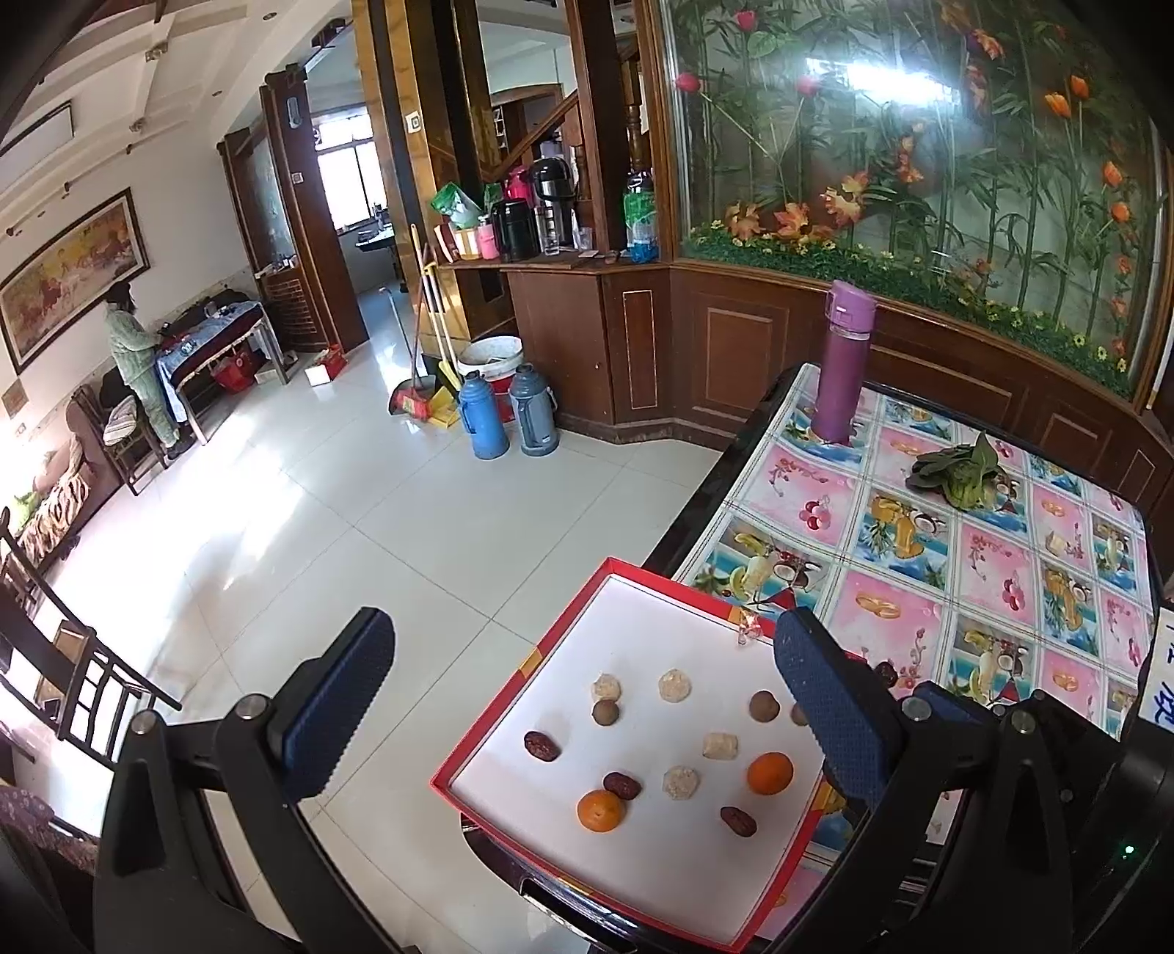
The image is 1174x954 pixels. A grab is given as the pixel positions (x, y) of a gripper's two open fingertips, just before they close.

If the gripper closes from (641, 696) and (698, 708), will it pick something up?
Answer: No

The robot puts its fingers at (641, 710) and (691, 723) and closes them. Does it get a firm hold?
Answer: No

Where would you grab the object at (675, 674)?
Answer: [[646, 682], [701, 694]]

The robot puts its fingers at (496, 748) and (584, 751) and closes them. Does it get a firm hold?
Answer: Yes

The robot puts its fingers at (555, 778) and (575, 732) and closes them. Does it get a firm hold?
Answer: No

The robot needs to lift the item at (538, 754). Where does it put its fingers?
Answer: [[531, 769], [550, 724]]

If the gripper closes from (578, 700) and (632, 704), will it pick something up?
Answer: Yes

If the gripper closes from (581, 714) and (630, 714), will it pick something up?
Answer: Yes

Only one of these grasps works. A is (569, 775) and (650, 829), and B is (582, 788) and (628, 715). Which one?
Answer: A

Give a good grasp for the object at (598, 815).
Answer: [[576, 786], [640, 818]]

